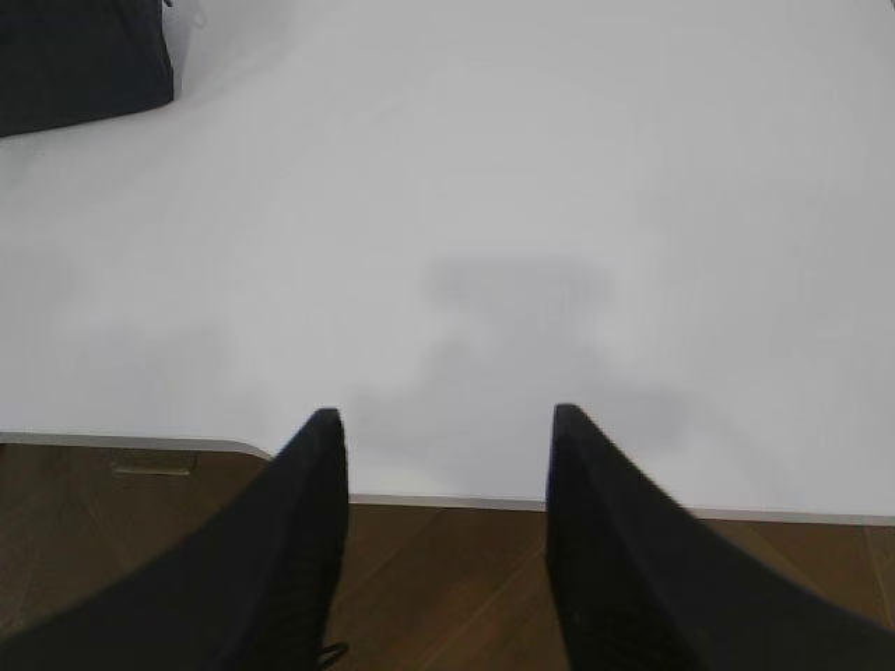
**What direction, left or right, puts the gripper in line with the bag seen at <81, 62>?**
Left.

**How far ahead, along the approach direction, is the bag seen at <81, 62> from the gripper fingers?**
374 millimetres.

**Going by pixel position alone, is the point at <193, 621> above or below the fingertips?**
Below.

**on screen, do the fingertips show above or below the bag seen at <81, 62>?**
Below.

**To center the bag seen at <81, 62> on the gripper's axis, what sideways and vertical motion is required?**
Left: 224 millimetres, up: 35 millimetres.

